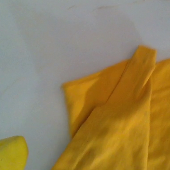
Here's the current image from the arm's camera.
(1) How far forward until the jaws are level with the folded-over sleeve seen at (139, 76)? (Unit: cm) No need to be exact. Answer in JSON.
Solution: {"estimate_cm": 12}
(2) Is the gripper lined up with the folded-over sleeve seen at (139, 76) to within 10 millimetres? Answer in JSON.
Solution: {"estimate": false}
